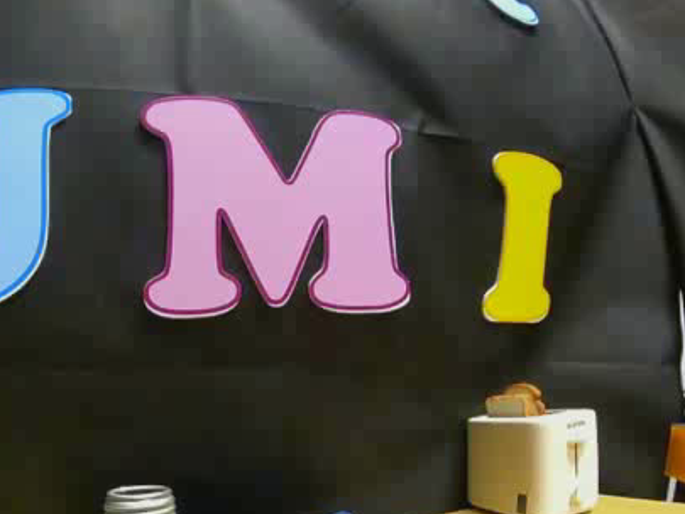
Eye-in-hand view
Estimate depth: the surface at (570, 371). Round it.
Roughly 84 centimetres.
Taking 29 centimetres as the threshold, is the surface at (134, 141) beyond it from the camera? Yes or no?
yes
Tell me how far into the scene the surface at (53, 325) sits, measured from the camera. Round it.
The surface at (53, 325) sits about 49 centimetres away.
Find the depth of the surface at (164, 76). Round it.
Around 60 centimetres.
Which lies at a shorter distance from the camera: the surface at (257, 328) or the surface at (411, 44)?
It's the surface at (257, 328).
what is distance between the surface at (371, 17) and the surface at (134, 141)
Round it.
Approximately 44 centimetres.
Could you tell me how far apart the surface at (164, 76) and the surface at (257, 328) really are? Round it.
It comes to 36 centimetres.
Say how far the surface at (53, 325) is from the surface at (570, 371). Round it.
approx 78 centimetres
